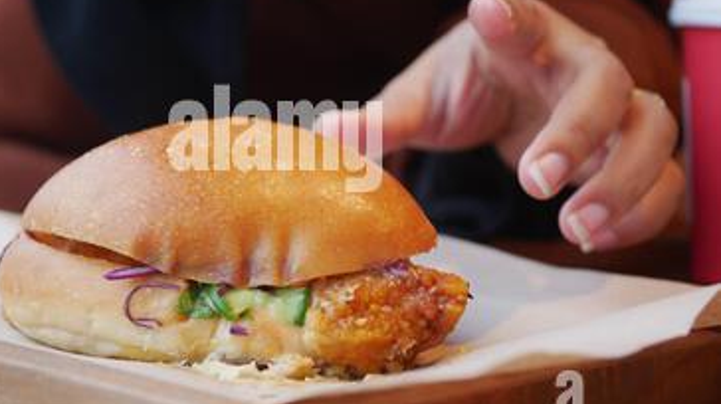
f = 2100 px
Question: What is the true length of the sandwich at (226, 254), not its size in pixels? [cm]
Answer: 12.9 centimeters

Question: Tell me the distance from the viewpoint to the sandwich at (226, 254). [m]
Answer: 0.593 meters

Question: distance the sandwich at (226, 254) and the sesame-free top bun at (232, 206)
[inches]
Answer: 0.6 inches

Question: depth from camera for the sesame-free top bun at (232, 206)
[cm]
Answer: 59.9 centimeters

